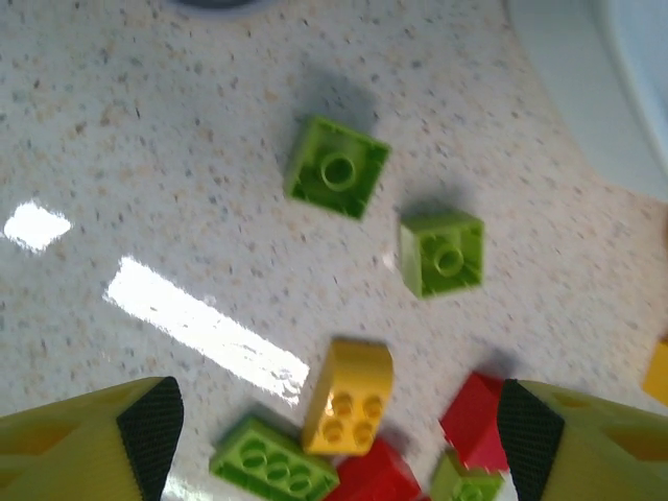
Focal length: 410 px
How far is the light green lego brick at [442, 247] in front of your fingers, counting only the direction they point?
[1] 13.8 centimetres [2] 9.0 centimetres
2
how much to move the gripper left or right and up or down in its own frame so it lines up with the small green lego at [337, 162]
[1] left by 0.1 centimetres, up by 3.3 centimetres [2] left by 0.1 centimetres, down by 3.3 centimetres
1
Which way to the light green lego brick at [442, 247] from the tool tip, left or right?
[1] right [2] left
1
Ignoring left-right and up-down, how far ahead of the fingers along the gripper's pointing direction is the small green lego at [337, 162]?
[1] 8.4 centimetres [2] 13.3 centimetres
1
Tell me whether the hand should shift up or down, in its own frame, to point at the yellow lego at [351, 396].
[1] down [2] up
1
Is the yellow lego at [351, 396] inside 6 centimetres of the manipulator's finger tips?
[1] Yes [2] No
2
